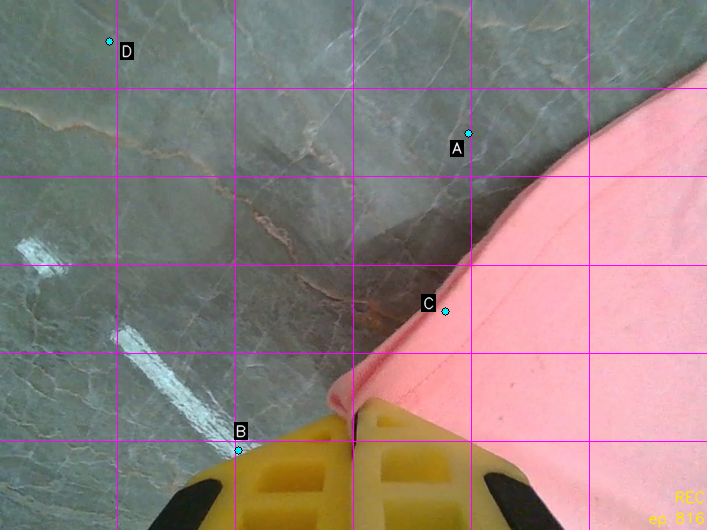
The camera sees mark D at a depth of 11.7 centimeters.
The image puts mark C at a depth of 15.4 centimeters.
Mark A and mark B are 13.0 centimeters apart.
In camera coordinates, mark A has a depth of 14.0 centimeters.
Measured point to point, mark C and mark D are 13.1 centimeters apart.
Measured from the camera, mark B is 14.6 centimeters away.
